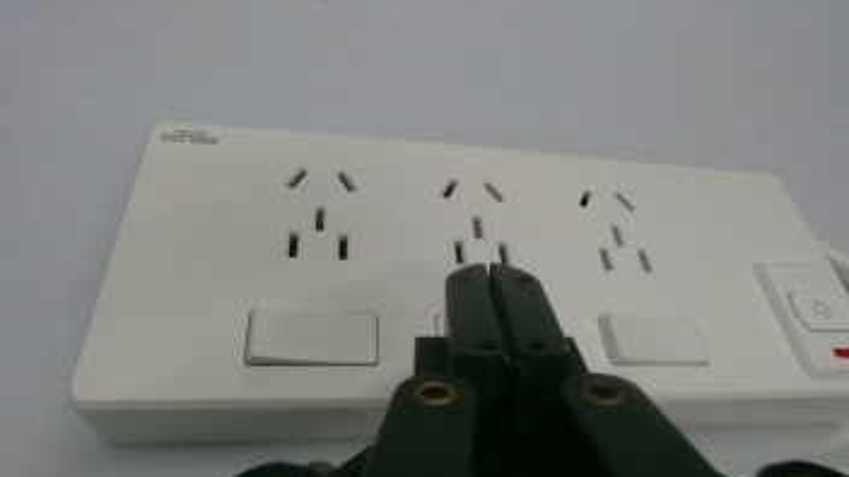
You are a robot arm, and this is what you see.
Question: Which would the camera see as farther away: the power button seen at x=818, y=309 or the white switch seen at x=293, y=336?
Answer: The power button is more distant.

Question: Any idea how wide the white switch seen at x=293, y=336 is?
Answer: I'd say 1.3 cm.

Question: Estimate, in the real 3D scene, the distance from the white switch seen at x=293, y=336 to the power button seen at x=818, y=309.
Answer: I get 14.9 cm.

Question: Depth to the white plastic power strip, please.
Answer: About 13.6 cm.

